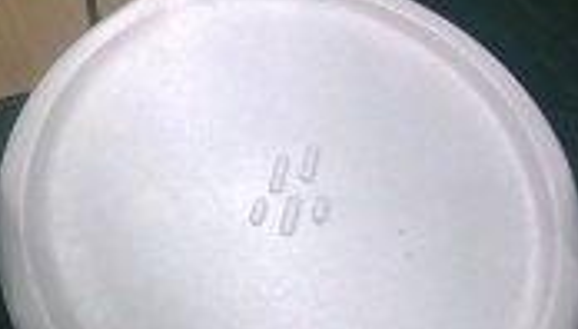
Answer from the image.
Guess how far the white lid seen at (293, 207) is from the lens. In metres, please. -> The depth is 0.080 metres.
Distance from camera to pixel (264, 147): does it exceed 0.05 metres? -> Yep.
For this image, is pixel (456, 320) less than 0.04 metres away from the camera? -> Nope.
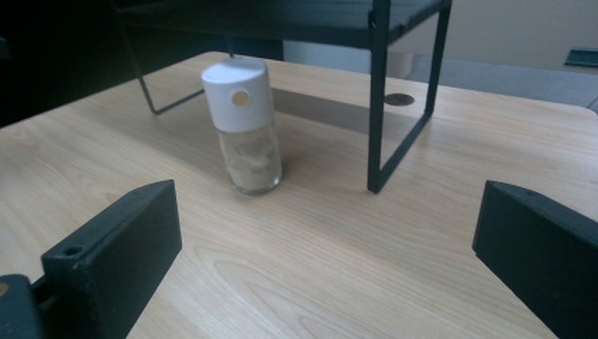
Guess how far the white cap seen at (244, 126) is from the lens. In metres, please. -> The depth is 0.342 metres.
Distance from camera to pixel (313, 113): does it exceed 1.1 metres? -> Nope.
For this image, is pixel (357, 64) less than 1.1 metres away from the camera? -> Nope.
